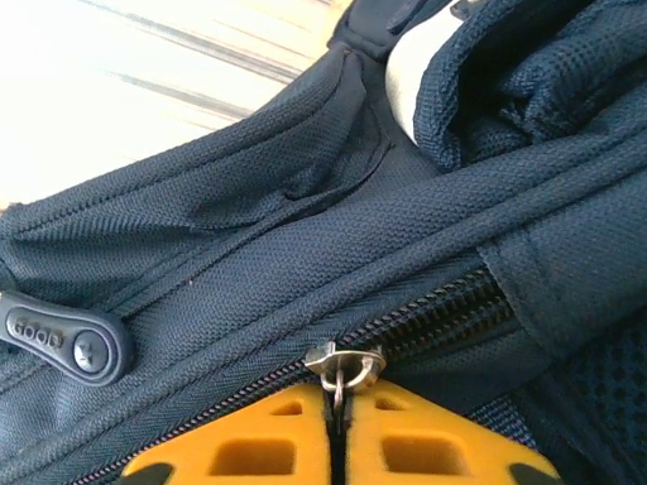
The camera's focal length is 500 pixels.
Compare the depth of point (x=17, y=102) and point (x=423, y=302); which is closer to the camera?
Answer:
point (x=423, y=302)
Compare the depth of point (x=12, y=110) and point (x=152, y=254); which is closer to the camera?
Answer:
point (x=152, y=254)
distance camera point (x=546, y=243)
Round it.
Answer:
3 inches
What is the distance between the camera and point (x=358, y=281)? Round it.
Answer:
3 inches
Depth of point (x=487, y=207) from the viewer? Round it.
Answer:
3 inches
